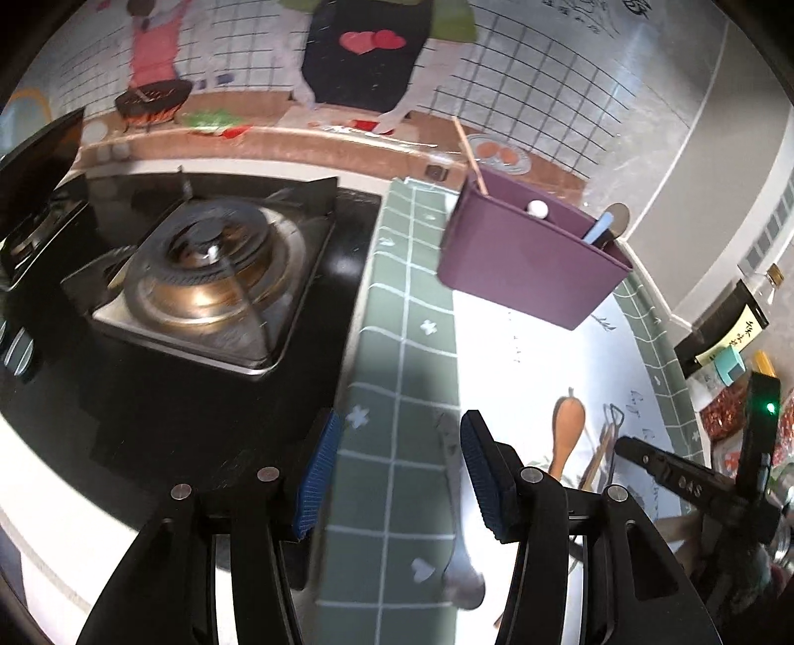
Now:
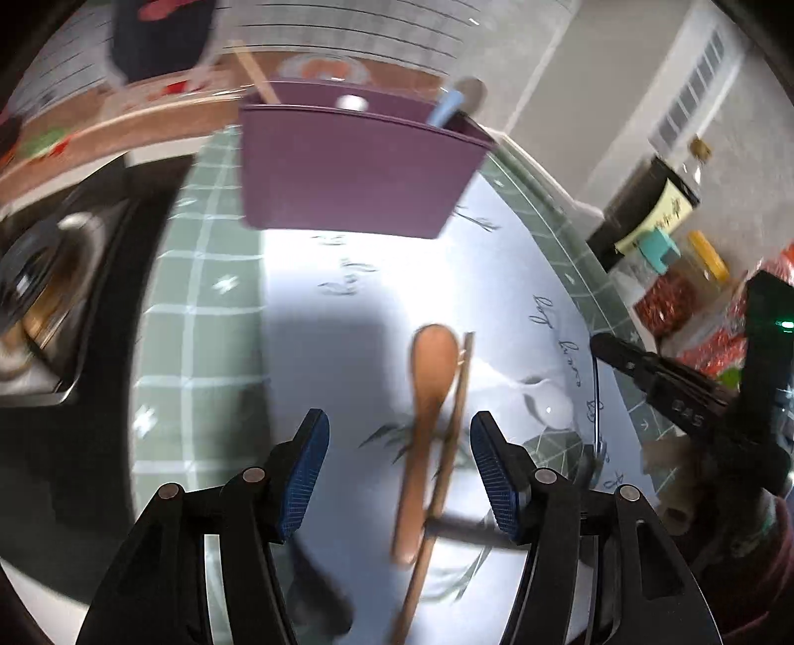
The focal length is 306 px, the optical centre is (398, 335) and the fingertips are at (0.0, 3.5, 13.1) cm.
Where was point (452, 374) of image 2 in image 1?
[578, 437]
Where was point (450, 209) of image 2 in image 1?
[590, 311]
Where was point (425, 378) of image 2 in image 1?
[561, 436]
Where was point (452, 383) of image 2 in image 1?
[576, 443]
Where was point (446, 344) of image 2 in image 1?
[578, 414]
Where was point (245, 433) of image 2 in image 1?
[437, 447]
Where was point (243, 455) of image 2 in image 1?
[433, 463]
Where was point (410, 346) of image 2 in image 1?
[555, 409]
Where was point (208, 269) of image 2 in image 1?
[413, 310]
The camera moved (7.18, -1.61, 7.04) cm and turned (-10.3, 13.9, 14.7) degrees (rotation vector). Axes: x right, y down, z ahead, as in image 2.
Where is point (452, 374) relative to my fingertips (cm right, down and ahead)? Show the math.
Same point in image 1: (578, 437)
Lens distortion: too large to triangulate
Depth by eye ≈ 18.9 cm
Right of the camera = (x − centre x) × depth / focal length = (452 − 398) × 18.9 / 306 = 3.3 cm
Down from the camera = (y − centre y) × depth / focal length = (374 − 335) × 18.9 / 306 = 2.4 cm
From the fingertips = (right, down, depth) − fingertips = (3.3, 2.4, 18.9) − (0.0, 3.5, 13.1) = (3.3, -1.1, 5.8) cm
Would the fingertips close on that exact spot? no
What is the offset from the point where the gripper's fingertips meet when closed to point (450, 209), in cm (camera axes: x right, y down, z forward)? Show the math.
Same point in image 1: (590, 311)
Lens distortion: too large to triangulate
Depth by eye ≈ 24.3 cm
Right of the camera ≈ 4.5 cm
Down from the camera ≈ -10.8 cm
From the fingertips = (right, down, depth) − fingertips = (4.5, -10.8, 24.3) − (0.0, 3.5, 13.1) = (4.5, -14.3, 11.2) cm
Would the fingertips close on that exact spot? no
